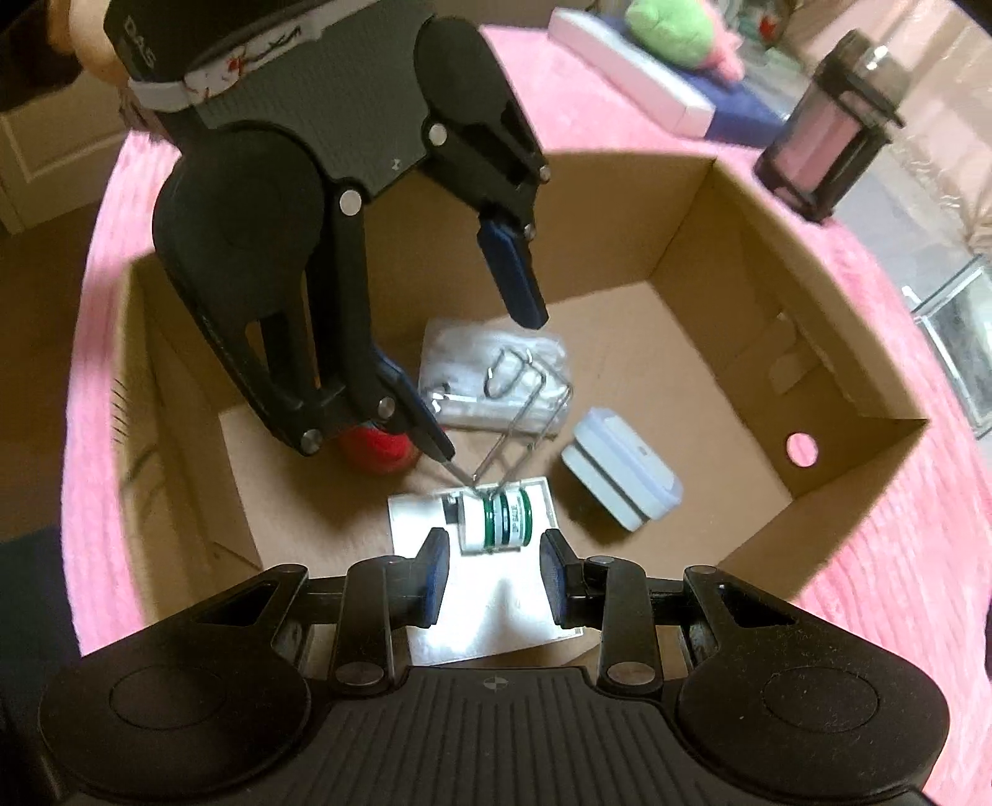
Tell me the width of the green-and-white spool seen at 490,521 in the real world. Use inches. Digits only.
1.3
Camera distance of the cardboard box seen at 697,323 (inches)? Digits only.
11.6
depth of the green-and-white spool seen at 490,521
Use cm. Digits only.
20.4
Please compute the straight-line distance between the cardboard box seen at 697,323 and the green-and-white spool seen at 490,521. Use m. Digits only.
0.204
